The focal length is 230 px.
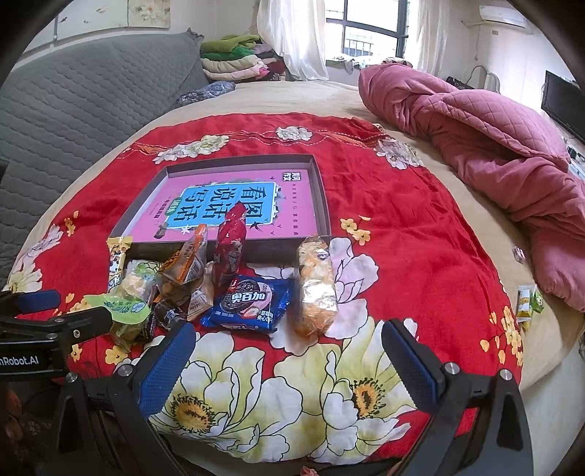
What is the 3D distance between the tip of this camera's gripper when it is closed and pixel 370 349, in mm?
95

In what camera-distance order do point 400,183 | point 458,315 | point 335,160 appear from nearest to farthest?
1. point 458,315
2. point 400,183
3. point 335,160

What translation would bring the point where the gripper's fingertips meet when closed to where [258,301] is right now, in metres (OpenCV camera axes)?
(-0.029, 0.004, 0.069)

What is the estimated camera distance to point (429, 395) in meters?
0.057

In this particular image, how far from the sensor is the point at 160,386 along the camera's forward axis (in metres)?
0.067

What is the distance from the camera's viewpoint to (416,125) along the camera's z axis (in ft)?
1.887

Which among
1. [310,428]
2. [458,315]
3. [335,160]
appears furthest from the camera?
[335,160]

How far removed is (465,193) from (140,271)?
2.121 ft

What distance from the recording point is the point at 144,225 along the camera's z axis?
299 millimetres

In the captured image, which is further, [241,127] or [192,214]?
[241,127]

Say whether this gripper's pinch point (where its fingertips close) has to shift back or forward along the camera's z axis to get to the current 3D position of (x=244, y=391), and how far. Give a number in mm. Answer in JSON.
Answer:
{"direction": "forward", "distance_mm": 26}

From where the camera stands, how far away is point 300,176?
1.242 ft

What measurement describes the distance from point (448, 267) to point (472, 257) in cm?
7.8

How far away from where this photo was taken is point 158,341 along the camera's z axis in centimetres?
18.4

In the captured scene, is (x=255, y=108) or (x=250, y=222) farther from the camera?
(x=255, y=108)

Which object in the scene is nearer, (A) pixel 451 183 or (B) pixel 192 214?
(B) pixel 192 214

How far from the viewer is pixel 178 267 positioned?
0.180 metres

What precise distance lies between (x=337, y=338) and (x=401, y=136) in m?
0.704

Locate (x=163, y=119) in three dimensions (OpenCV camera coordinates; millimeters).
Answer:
(-577, -627, 767)

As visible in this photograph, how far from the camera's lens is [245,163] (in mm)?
392

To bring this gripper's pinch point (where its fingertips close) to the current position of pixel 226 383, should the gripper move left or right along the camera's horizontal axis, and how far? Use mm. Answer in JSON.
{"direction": "left", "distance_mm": 53}

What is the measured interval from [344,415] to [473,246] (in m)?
0.323

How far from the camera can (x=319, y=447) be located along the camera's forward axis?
0.437 ft

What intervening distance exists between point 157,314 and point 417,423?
0.271 meters

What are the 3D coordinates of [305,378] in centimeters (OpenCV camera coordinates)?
(1.3, 9.9, 16.4)

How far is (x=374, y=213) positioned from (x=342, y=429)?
0.279 metres

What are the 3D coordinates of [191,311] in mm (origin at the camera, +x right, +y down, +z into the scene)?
(-95, 53, 199)
